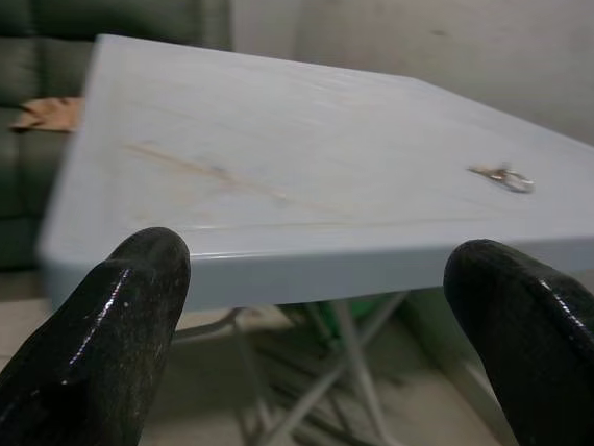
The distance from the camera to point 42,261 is 20.8 cm.
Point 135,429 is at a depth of 7.4 cm.
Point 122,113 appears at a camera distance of 42.3 cm.
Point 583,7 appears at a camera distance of 84.7 cm.
